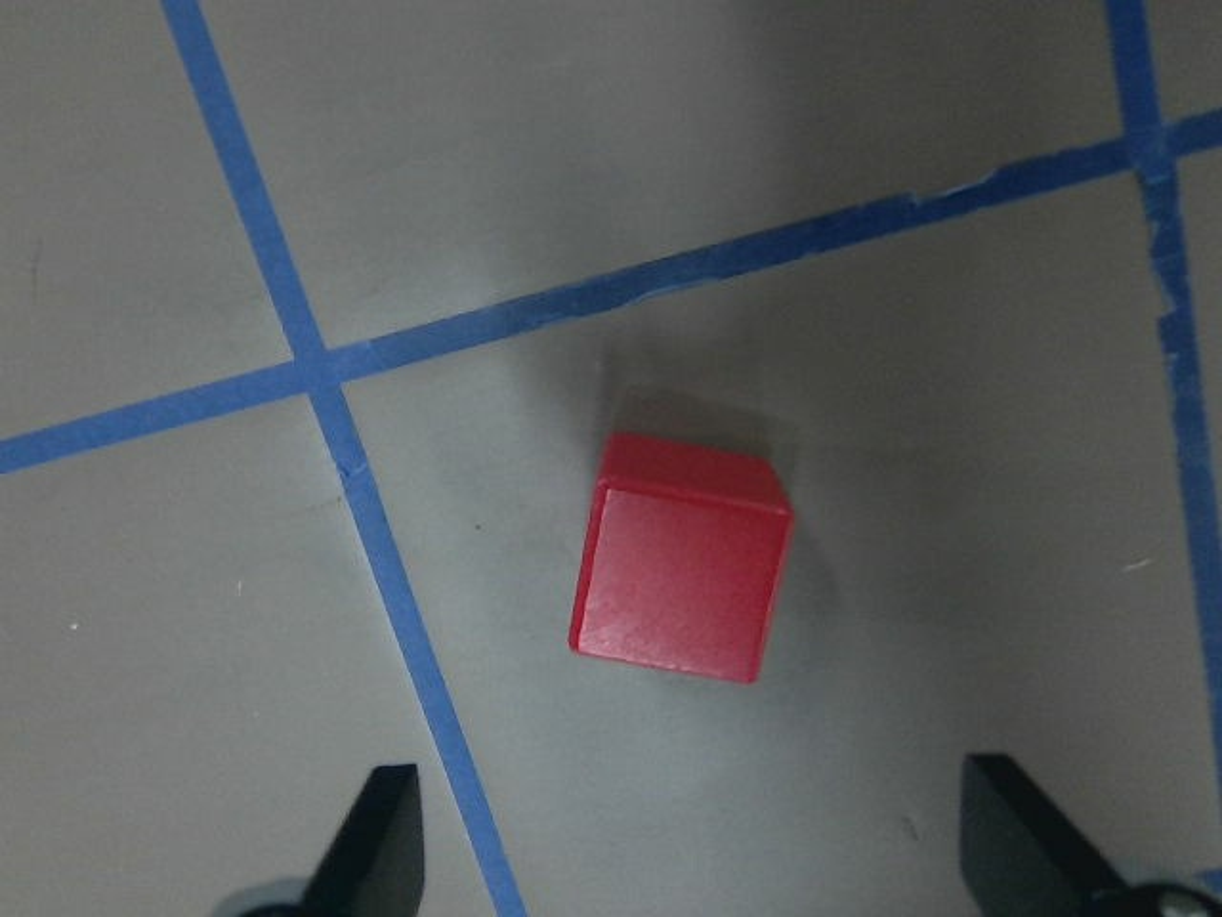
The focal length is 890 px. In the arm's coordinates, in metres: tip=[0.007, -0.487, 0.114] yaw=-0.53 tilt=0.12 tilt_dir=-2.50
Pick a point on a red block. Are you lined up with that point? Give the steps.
Red block: at (690, 520)
Spot straight below the gripper: (678, 639)
Gap right in the picture: about 0.003 m
Gap up in the picture: about 0.031 m
Picture right, in the arm's axes = (cos(yaw), sin(yaw)) = (cos(-0.53), sin(-0.53)) = (0.863, -0.506)
Picture up, in the arm's axes = (-sin(yaw), cos(yaw)) = (0.506, 0.863)
Move = gap right * picture right + gap up * picture up = 0.003 * (0.863, -0.506) + 0.031 * (0.506, 0.863) = (0.018, 0.025) m
New position = tip + move = (0.007, -0.487) + (0.018, 0.025) = (0.025, -0.462) m
Distance to move = sqrt(0.018^2 + 0.025^2) = 0.031 m
Lined up (within 0.02 m)? 0.031 >= 0.02, so no
